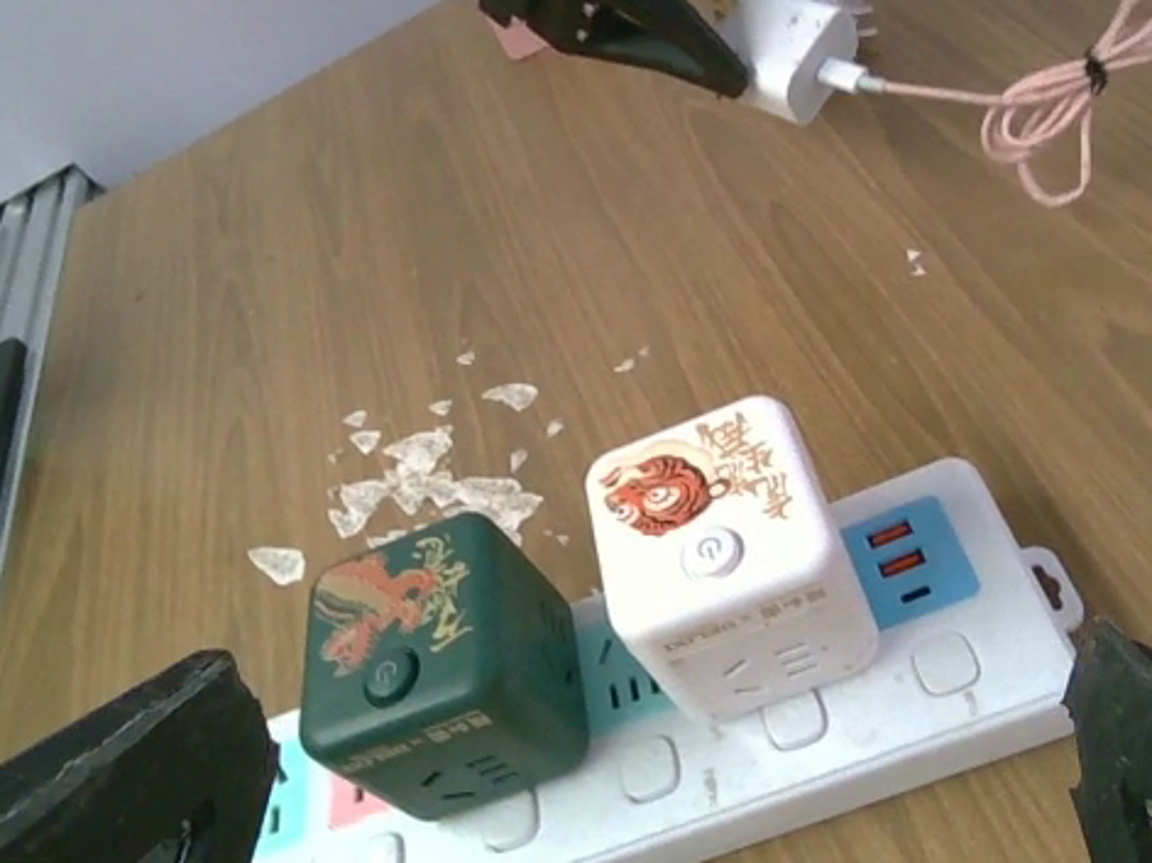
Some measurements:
Prompt: If the robot exchanged the positions of the white cube near column 727, row 553 and the green cube near column 436, row 675, would the white cube near column 727, row 553 appear on the left or right of the green cube near column 436, row 675?
(a) right (b) left
Response: b

Prompt: A tool is carried from the green cube near column 436, row 675 straight over to the white cube near column 727, row 553. Does it head right or left in the picture?
(a) right (b) left
Response: a

